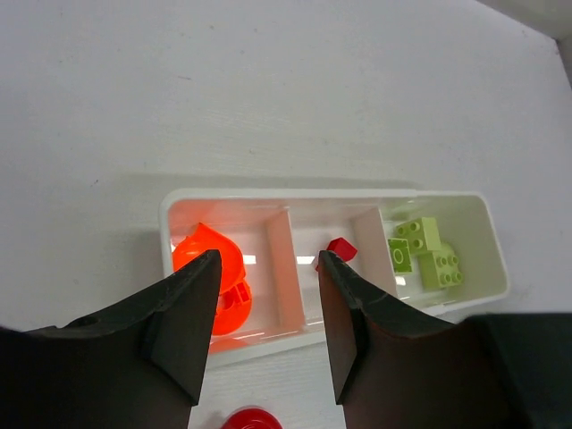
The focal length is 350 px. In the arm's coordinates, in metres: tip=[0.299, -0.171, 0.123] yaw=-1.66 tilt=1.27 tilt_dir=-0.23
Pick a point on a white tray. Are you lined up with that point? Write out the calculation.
White tray: at (295, 199)
Going straight down, the gripper lands at: (209, 293)
Error right in the image ~ 0.039 m
Error up in the image ~ 0.057 m
Image right, in the arm's axes = (cos(yaw), sin(yaw)) = (cos(-1.66), sin(-1.66)) = (-0.089, -0.996)
Image up, in the arm's axes = (-sin(yaw), cos(yaw)) = (0.996, -0.089)
Move = error right * image right + error up * image up = 0.039 * (-0.089, -0.996) + 0.057 * (0.996, -0.089) = (0.053, -0.044) m
Goal = tip + move = (0.299, -0.171) + (0.053, -0.044) = (0.352, -0.215) m
Length of the move = sqrt(0.053**2 + (-0.044)**2) = 0.069 m
Lined up (within 0.02 m)? 0.069 >= 0.02, so no
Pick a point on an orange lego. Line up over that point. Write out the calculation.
Orange lego: at (231, 262)
Going straight down, the gripper lands at: (209, 293)
Error right in the image ~ 0.006 m
Error up in the image ~ 0.018 m
Image right, in the arm's axes = (cos(yaw), sin(yaw)) = (cos(-1.66), sin(-1.66)) = (-0.089, -0.996)
Image up, in the arm's axes = (-sin(yaw), cos(yaw)) = (0.996, -0.089)
Move = error right * image right + error up * image up = 0.006 * (-0.089, -0.996) + 0.018 * (0.996, -0.089) = (0.017, -0.008) m
Goal = tip + move = (0.299, -0.171) + (0.017, -0.008) = (0.316, -0.179) m
Length of the move = sqrt(0.017**2 + (-0.008)**2) = 0.019 m
Lined up before moving (within 0.02 m)? 0.019 < 0.02, so yes
